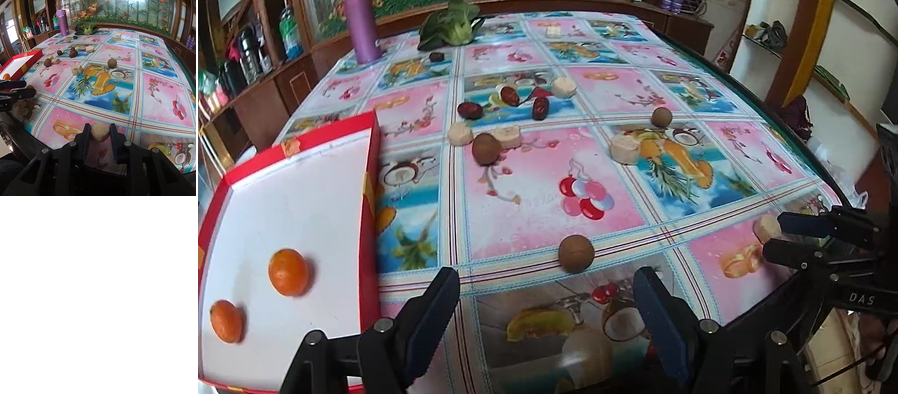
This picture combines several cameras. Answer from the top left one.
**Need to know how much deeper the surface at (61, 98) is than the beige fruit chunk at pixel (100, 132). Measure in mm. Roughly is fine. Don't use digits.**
Fifty-three millimetres

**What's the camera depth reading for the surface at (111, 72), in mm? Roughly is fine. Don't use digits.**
Two hundred seven millimetres

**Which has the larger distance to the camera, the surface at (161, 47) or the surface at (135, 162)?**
The surface at (161, 47)

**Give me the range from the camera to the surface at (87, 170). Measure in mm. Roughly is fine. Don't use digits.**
Eighty-seven millimetres

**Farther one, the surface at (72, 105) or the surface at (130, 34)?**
The surface at (130, 34)

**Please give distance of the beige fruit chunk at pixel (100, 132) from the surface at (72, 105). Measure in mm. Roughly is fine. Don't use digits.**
Seventy-one millimetres

